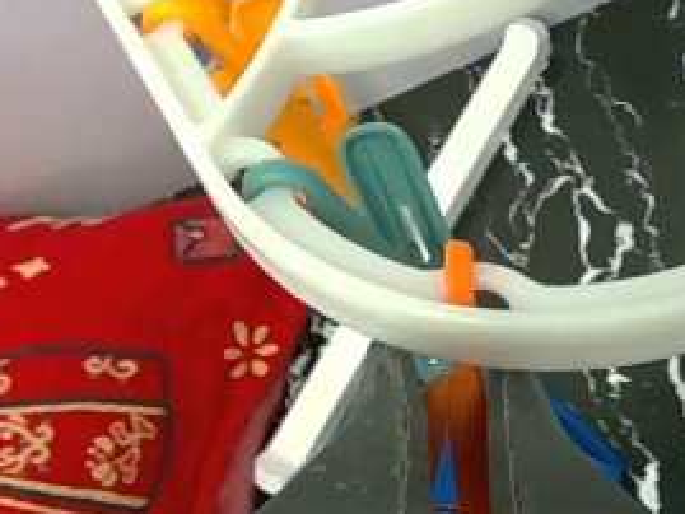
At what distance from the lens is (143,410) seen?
2.153 feet

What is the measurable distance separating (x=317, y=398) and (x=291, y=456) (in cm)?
4.2

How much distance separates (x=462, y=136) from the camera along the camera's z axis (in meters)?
0.701

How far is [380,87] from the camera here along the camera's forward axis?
30.22 inches

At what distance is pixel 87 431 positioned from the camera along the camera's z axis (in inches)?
25.09

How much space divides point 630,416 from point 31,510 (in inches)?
14.16

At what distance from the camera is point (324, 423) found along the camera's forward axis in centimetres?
67.1

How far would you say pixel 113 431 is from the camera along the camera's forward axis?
64.3 cm

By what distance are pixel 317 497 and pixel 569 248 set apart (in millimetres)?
578

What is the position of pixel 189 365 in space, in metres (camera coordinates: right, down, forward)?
(-0.098, 0.071, 0.677)

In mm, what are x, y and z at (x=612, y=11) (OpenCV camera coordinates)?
(195, -178, 700)

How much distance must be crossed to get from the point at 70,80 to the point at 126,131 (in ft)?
0.222

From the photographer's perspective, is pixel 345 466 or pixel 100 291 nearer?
pixel 345 466

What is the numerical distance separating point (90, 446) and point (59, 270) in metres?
0.118

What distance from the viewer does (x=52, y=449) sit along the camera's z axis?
2.062 feet

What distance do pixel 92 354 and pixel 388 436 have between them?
0.568m

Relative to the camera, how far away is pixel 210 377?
2.252 feet

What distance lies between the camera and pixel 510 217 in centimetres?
68.0

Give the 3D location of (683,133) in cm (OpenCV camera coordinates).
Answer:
(22.5, -8.2, 63.6)
